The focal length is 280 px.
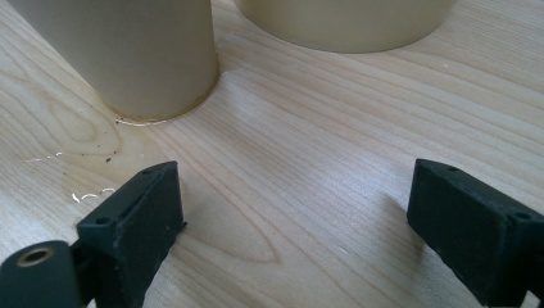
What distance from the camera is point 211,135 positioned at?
118 millimetres

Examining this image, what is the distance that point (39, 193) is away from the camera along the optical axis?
0.343ft

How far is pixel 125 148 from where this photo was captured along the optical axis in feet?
0.375

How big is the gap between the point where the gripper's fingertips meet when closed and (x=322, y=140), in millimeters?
18

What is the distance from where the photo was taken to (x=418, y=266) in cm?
9.4

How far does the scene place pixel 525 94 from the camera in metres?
0.129

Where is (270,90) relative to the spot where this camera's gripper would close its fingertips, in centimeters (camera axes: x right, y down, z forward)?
(-0.9, -3.6, 1.7)

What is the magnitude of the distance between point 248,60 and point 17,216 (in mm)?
113

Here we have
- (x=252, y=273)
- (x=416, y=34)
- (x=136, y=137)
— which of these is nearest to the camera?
(x=252, y=273)

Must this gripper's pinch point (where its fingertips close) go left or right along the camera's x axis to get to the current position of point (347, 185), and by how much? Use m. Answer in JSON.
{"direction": "right", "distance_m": 0.020}

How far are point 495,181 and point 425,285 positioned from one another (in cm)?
5.3

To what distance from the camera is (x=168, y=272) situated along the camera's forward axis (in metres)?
0.092

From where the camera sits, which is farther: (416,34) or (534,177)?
(416,34)

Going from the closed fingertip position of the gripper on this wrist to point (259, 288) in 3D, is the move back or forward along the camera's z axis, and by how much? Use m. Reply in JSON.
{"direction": "back", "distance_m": 0.022}

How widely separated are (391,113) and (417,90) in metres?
0.020

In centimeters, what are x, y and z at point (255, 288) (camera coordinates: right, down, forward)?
(-0.5, 4.4, 9.0)

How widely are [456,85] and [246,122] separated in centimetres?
10.1

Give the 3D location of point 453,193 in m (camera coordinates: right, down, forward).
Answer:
(0.046, 0.010, 0.070)

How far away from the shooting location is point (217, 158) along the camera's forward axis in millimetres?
113

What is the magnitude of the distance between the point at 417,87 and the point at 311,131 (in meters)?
0.058

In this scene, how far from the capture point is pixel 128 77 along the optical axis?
9.7cm

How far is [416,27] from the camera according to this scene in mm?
135

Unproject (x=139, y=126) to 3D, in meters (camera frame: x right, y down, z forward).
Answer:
(-0.057, -0.012, 0.120)

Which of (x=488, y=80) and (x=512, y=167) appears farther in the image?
(x=488, y=80)

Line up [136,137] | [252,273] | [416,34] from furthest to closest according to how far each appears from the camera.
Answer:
1. [416,34]
2. [136,137]
3. [252,273]

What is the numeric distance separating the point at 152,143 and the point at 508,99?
6.35 inches
